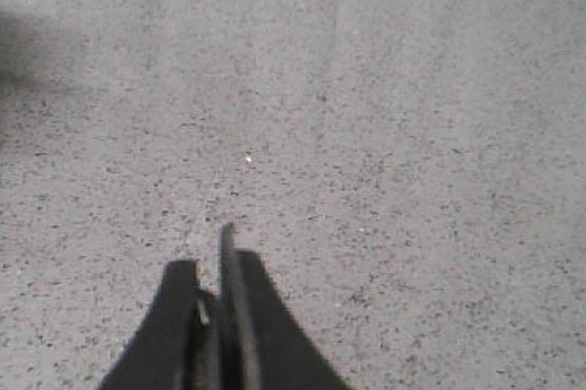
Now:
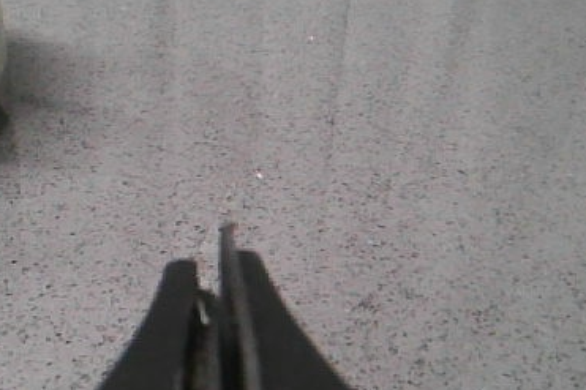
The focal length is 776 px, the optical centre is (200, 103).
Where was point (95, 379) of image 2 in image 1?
[79, 385]
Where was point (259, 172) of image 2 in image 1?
[248, 156]
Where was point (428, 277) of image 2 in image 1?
[421, 267]
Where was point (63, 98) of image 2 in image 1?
[46, 77]
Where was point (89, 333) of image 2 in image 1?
[72, 335]
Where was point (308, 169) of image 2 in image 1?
[299, 150]
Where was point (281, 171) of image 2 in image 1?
[271, 154]
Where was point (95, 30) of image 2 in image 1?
out of view
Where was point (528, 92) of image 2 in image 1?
[526, 60]
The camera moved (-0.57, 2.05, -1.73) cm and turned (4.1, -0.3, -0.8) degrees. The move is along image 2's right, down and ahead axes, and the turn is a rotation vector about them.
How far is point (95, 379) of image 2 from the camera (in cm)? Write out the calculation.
Same point in image 1: (79, 385)
Lens distortion: small
Corrected for the turn = (79, 385) rotated by (-4.1, 0.3, 0.8) degrees = (75, 448)
Disparity in y = 448 - 379 = 69 px
Pixels from centre = 448 - 103 = 345 px
Depth = (focal length × move down - pixels from centre × move ahead) / disparity = (776 × 2.05 - 345 × (-1.73)) / 69 = (1590.8 - (-596.85)) / 69 = 2187.65 / 69 = 31.7 cm
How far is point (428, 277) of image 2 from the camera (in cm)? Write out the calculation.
Same point in image 1: (421, 267)
Lens distortion: small
Corrected for the turn = (421, 267) rotated by (-4.1, 0.3, 0.8) degrees = (427, 329)
Disparity in y = 329 - 277 = 52 px
Pixels from centre = 329 - 103 = 226 px
Depth = (focal length × move down - pixels from centre × move ahead) / disparity = (776 × 2.05 - 226 × (-1.73)) / 52 = (1590.8 - (-390.98)) / 52 = 1981.78 / 52 = 38.1 cm
